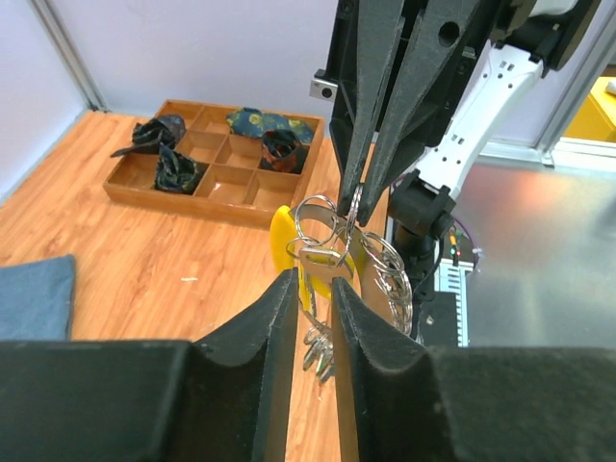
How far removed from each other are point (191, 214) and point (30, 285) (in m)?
0.263

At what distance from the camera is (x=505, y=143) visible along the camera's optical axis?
0.775 m

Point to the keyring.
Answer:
(390,276)

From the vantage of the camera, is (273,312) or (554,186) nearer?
(273,312)

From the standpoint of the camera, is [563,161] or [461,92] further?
[563,161]

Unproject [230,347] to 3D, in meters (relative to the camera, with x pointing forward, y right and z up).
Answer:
(0.076, -0.017, -0.023)

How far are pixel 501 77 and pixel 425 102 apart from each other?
0.362 metres

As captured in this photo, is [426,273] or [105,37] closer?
[426,273]

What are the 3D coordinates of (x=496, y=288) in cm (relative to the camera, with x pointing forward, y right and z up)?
(58.0, 28.3, -8.4)

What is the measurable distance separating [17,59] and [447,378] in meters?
0.965

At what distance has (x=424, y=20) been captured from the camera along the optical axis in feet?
0.474

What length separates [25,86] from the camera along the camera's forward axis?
2.423 feet

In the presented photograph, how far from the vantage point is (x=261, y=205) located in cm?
68.4

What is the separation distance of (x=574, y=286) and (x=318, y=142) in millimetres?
508

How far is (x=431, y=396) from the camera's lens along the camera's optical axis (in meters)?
0.032

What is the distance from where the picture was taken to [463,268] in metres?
0.602

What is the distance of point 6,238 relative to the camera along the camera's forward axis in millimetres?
649

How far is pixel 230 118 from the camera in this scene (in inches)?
28.48
